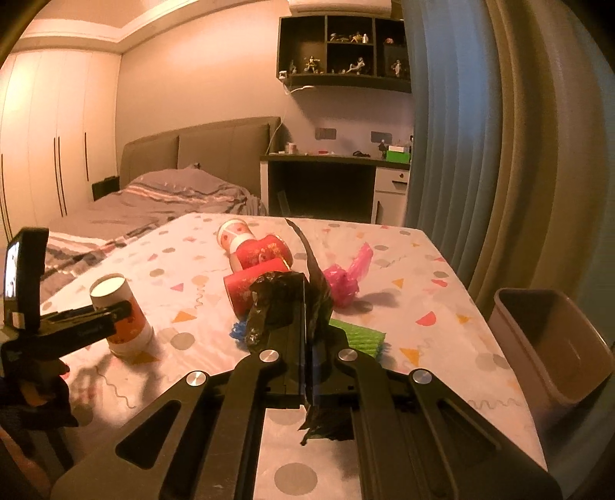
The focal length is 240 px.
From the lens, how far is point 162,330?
0.839ft

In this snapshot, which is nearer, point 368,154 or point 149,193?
point 149,193

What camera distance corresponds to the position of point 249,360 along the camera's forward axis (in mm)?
76

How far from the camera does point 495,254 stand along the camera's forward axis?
0.406 m

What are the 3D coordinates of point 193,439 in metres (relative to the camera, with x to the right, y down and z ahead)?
(-0.031, 0.051, 0.044)

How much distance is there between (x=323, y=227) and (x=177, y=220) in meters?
0.463

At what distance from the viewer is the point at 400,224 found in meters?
1.397

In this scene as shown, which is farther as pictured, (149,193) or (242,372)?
(149,193)

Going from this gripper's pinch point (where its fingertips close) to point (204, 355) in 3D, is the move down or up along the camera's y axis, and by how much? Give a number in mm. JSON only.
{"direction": "down", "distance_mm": 79}

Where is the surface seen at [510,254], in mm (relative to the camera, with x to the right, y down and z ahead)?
(447, 6, 380)

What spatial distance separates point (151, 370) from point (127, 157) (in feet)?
8.762

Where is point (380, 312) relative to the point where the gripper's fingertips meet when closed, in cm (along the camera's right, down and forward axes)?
(10.0, 4.8, 18.1)

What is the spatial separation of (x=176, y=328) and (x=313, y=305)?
24.0 cm

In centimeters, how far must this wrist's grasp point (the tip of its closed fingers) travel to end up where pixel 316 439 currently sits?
12.2

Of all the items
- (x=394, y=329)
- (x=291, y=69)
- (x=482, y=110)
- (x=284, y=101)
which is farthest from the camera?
(x=284, y=101)

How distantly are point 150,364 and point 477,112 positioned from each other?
86.4 cm

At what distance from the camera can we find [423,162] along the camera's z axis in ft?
3.346

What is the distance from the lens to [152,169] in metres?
1.821

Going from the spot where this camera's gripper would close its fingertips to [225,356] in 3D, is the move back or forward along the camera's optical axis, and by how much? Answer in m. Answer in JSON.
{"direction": "forward", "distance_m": 0.103}

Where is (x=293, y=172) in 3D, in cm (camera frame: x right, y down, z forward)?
(-9.2, -55.9, 162.1)

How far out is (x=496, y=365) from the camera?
0.640 ft

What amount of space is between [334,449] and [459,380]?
15.3 cm

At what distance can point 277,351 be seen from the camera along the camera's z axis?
3.33 inches

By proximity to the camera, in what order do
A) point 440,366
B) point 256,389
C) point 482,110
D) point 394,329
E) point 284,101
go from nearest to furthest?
1. point 256,389
2. point 440,366
3. point 394,329
4. point 482,110
5. point 284,101

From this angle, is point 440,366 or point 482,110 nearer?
point 440,366

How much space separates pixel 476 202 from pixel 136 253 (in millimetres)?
856

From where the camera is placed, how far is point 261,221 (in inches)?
26.19
